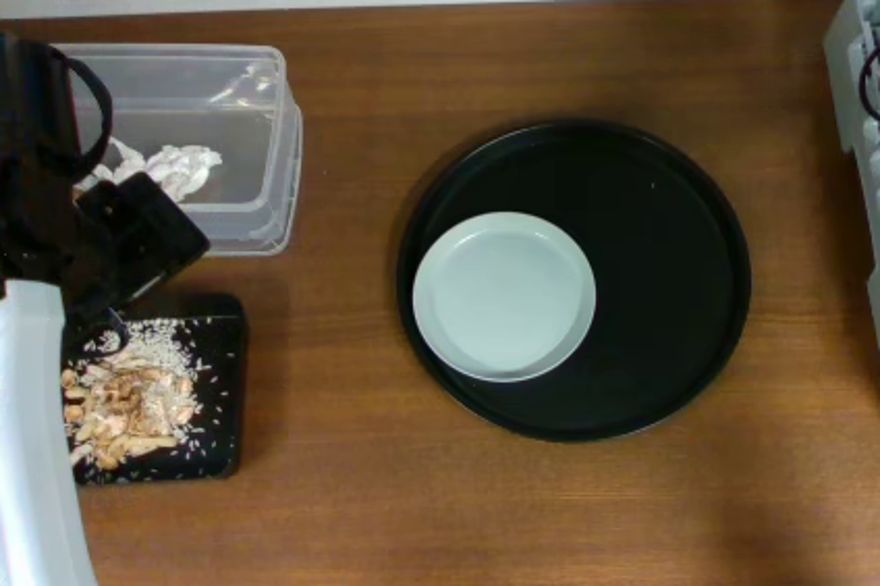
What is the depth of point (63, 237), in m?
0.425
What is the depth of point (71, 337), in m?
0.553
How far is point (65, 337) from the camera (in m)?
0.553
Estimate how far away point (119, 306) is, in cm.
56.3
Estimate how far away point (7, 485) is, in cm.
37.7
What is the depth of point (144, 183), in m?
0.604
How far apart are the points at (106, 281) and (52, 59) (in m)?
0.122
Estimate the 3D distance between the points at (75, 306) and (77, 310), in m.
0.011
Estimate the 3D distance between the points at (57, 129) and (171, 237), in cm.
12.8
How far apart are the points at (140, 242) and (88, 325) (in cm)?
5.7
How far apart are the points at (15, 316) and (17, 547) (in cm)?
9.2
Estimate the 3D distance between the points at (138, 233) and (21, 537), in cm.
23.9
